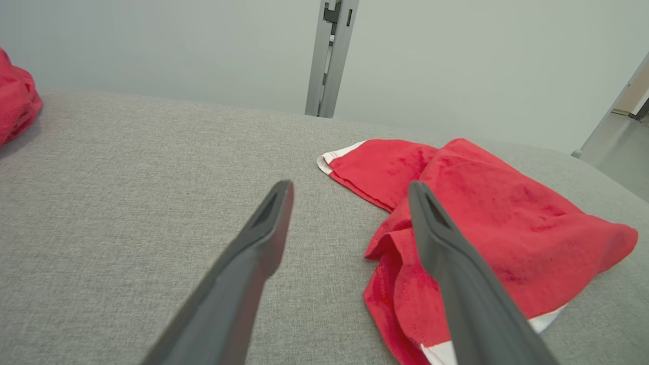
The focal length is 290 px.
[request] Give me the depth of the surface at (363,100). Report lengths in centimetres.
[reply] 73.9 cm.
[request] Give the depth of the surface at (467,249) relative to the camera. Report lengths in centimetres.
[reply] 7.4 cm.
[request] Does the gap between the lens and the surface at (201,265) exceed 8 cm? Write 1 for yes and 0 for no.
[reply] 1
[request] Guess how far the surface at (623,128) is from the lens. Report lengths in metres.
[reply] 2.769 m.
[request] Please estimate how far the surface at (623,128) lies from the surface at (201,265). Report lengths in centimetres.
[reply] 423.9 cm.
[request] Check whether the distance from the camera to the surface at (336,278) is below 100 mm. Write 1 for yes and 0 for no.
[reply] 0
